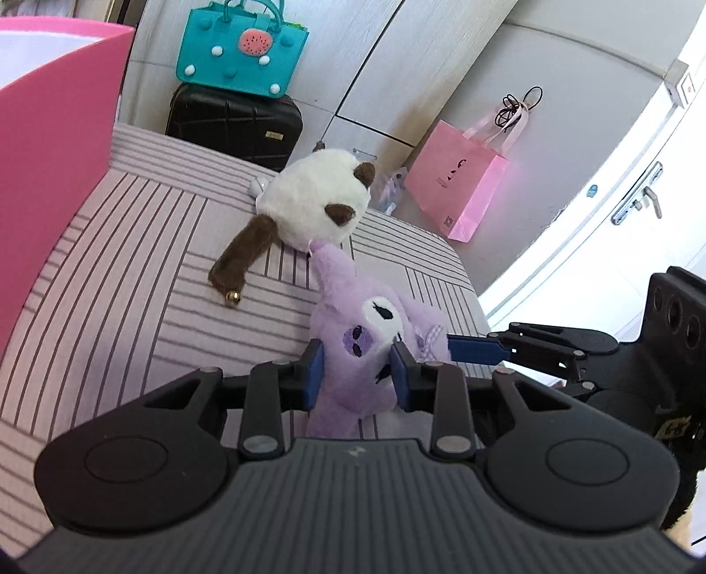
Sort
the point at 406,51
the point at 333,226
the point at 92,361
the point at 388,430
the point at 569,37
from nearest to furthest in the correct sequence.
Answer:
1. the point at 92,361
2. the point at 388,430
3. the point at 333,226
4. the point at 569,37
5. the point at 406,51

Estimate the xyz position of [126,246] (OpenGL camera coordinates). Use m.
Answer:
(-0.139, 0.016, -0.164)

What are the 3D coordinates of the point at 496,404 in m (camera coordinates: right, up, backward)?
(0.041, -0.038, -0.083)

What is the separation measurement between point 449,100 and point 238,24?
78.4 cm

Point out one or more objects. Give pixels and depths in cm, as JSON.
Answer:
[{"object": "pink paper bag", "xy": [455, 181], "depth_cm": 85.2}, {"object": "purple plush toy", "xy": [375, 336], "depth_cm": 15.3}, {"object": "small gold bell", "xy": [233, 299], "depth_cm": 17.6}]

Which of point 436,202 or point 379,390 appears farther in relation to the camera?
point 436,202

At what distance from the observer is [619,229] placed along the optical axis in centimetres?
66.8

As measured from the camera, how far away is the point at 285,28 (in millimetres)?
602

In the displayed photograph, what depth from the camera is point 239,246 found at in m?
0.197

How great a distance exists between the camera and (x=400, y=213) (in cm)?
114.8

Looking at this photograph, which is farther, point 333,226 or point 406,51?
point 406,51

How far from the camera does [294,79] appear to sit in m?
0.867

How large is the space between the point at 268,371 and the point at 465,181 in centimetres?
82.2

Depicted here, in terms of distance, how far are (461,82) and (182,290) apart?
1187 mm

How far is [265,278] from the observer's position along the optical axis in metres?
0.209

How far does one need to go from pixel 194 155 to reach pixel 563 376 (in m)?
0.333

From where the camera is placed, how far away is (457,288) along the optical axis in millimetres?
330

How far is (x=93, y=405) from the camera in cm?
10.2
